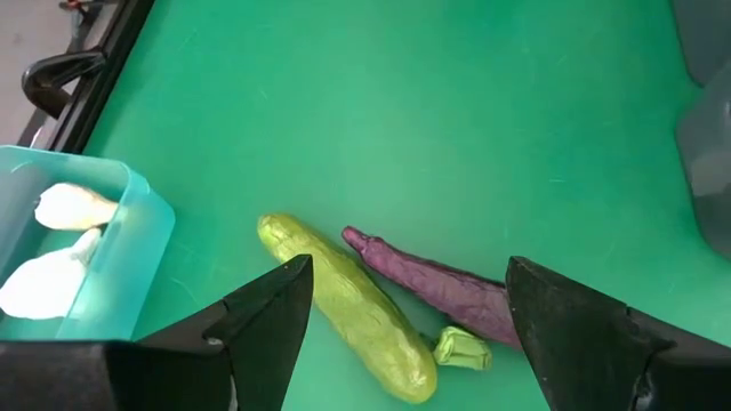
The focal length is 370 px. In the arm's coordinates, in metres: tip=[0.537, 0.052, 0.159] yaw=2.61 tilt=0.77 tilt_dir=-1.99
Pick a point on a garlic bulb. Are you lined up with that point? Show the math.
Garlic bulb: at (74, 209)
Spot straight below the gripper: (408, 324)
Error right in the picture: about -0.251 m
Error up in the picture: about 0.087 m
Picture right, in the arm's axes = (cos(yaw), sin(yaw)) = (cos(2.61), sin(2.61)) = (-0.862, 0.507)
Picture up, in the arm's axes = (-sin(yaw), cos(yaw)) = (-0.507, -0.862)
Move = error right * picture right + error up * picture up = -0.251 * (-0.862, 0.507) + 0.087 * (-0.507, -0.862) = (0.172, -0.202) m
Target = tip + move = (0.537, 0.052) + (0.172, -0.202) = (0.709, -0.150) m
Distance to move = sqrt(0.172^2 + (-0.202)^2) = 0.265 m
Lined up (within 0.02 m)? 0.265 >= 0.02, so no
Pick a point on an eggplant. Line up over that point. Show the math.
Eggplant: at (463, 295)
Spot straight below the gripper: (408, 324)
Error right in the picture: about 0.034 m
Error up in the picture: about 0.017 m
Picture right, in the arm's axes = (cos(yaw), sin(yaw)) = (cos(2.61), sin(2.61)) = (-0.862, 0.507)
Picture up, in the arm's axes = (-sin(yaw), cos(yaw)) = (-0.507, -0.862)
Move = error right * picture right + error up * picture up = 0.034 * (-0.862, 0.507) + 0.017 * (-0.507, -0.862) = (-0.038, 0.003) m
Target = tip + move = (0.537, 0.052) + (-0.038, 0.003) = (0.499, 0.055) m
Distance to move = sqrt((-0.038)^2 + 0.003^2) = 0.038 m
Lined up already (within 0.02 m)? 0.038 >= 0.02, so no
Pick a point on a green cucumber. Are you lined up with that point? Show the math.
Green cucumber: at (369, 321)
Spot straight below the gripper: (408, 324)
Error right in the picture: about -0.023 m
Error up in the picture: about 0.002 m
Picture right, in the arm's axes = (cos(yaw), sin(yaw)) = (cos(2.61), sin(2.61)) = (-0.862, 0.507)
Picture up, in the arm's axes = (-sin(yaw), cos(yaw)) = (-0.507, -0.862)
Move = error right * picture right + error up * picture up = -0.023 * (-0.862, 0.507) + 0.002 * (-0.507, -0.862) = (0.019, -0.013) m
Target = tip + move = (0.537, 0.052) + (0.019, -0.013) = (0.556, 0.039) m
Distance to move = sqrt(0.019^2 + (-0.013)^2) = 0.023 m
Lined up (within 0.02 m)? 0.023 >= 0.02, so no
